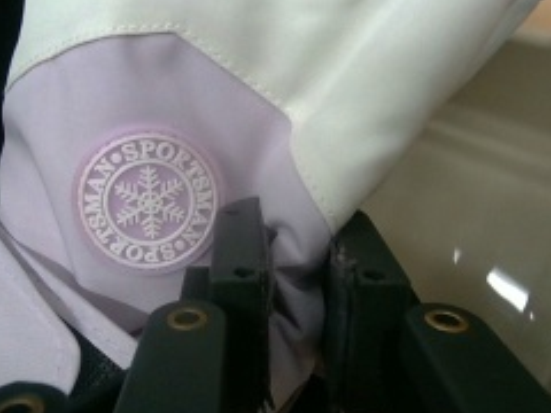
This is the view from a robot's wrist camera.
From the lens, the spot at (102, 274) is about 95 millimetres away.
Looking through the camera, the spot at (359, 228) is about 98 millimetres away.
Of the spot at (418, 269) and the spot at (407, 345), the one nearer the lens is the spot at (407, 345).
